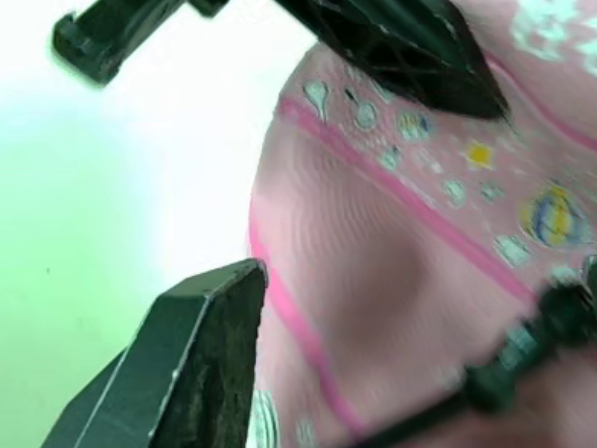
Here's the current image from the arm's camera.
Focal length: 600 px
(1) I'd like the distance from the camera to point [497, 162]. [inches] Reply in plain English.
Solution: Point [497, 162] is at a depth of 5.5 inches.
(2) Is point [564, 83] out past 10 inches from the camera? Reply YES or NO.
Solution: NO
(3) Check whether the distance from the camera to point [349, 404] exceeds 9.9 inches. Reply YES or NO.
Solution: NO
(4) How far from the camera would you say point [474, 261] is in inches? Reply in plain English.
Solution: The depth of point [474, 261] is 5.9 inches.
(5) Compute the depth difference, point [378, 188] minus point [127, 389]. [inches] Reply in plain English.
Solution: The extra depth of point [378, 188] over point [127, 389] is 3.8 inches.
